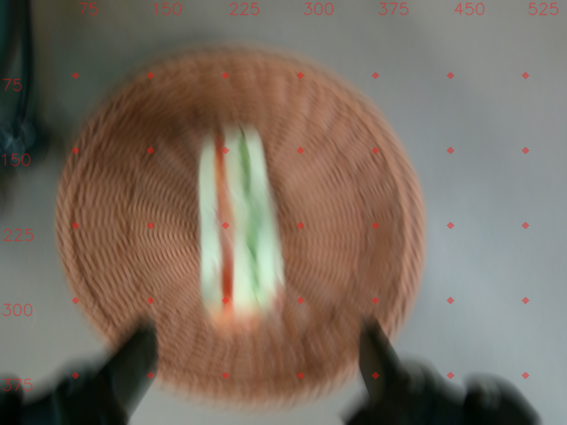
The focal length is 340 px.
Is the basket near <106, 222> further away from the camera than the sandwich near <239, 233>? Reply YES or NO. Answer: YES.
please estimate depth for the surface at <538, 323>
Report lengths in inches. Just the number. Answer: 13.0
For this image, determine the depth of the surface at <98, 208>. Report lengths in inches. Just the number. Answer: 11.6
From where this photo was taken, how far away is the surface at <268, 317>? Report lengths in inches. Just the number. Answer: 13.0
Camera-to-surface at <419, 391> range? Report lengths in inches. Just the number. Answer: 3.8
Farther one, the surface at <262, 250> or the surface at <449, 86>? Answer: surface at <449, 86>
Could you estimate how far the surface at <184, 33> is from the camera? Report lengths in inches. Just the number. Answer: 11.5
